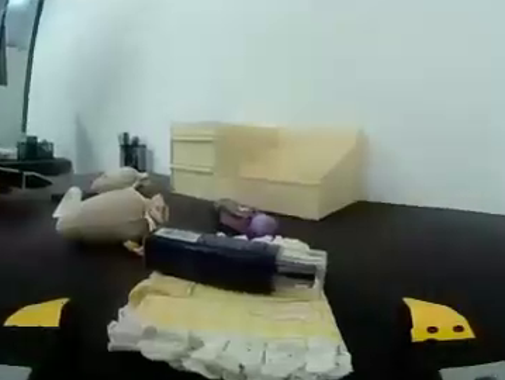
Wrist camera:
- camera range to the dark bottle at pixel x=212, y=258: 18.1 cm
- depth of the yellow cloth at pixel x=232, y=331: 13.8 cm
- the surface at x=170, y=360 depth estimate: 12.1 cm
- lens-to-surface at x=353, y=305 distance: 18.7 cm
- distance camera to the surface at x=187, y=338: 13.0 cm
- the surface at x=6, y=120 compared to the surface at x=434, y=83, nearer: the surface at x=434, y=83
